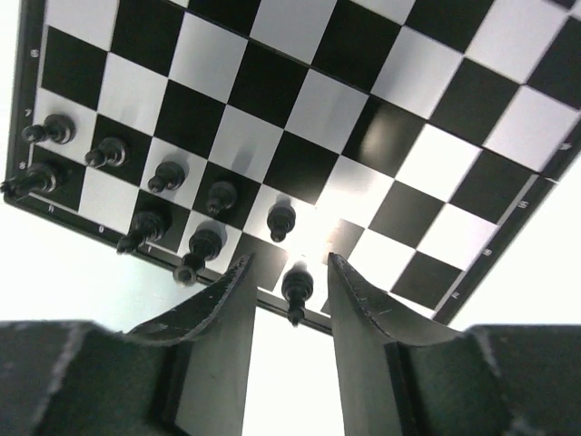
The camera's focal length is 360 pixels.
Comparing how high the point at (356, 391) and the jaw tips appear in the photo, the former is lower.
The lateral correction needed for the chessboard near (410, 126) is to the right.
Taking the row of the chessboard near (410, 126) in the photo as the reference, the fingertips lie below it.
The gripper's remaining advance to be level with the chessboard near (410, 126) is 66 mm.
